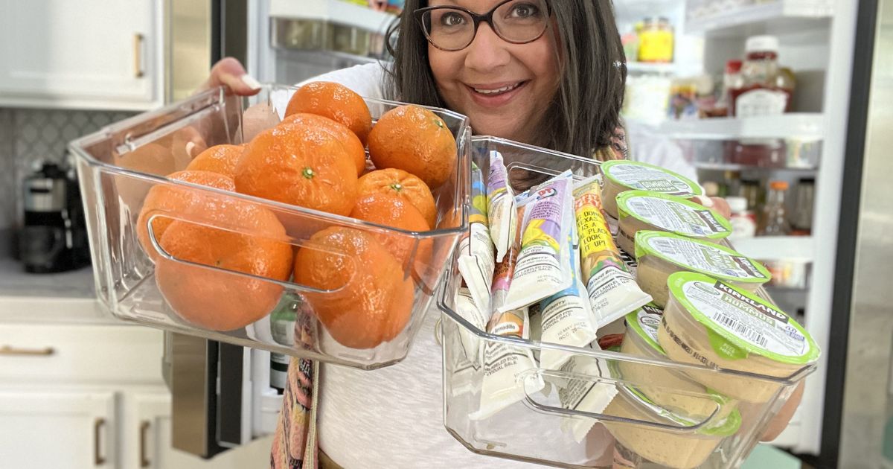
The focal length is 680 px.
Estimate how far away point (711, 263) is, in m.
0.486
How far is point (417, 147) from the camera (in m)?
0.545
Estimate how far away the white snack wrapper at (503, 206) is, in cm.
51.5
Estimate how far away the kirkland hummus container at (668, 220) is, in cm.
55.0
